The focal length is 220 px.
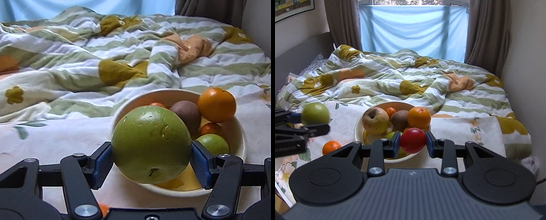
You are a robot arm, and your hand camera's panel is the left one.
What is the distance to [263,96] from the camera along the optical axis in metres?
0.420

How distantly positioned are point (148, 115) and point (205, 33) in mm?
969

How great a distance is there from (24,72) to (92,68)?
0.269 m

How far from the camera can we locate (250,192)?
26.2 cm

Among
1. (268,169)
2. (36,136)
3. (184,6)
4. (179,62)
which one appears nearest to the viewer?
(268,169)

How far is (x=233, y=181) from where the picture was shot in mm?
78

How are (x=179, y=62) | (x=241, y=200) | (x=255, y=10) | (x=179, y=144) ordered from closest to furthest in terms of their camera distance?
(x=179, y=144), (x=241, y=200), (x=179, y=62), (x=255, y=10)

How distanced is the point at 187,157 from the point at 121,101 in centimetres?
49.1

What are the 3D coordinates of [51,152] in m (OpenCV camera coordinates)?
(-0.126, 0.064, 0.316)

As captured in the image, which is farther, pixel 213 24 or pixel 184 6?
pixel 184 6

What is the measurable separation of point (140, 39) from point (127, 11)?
569 millimetres

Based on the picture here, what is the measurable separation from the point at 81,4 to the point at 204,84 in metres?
1.011

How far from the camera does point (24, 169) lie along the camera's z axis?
0.090 m

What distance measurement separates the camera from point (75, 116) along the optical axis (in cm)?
60.4

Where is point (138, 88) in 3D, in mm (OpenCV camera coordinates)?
(7, -62, 631)

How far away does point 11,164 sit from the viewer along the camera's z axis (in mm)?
293

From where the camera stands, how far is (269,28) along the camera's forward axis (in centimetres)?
100.2

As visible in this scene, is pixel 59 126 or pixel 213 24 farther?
pixel 213 24

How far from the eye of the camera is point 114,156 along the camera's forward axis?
0.433ft

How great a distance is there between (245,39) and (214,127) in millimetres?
919

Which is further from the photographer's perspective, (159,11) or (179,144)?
(159,11)

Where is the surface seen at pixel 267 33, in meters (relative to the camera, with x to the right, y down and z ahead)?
(0.728, -0.421, 1.035)

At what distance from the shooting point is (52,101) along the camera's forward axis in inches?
26.52
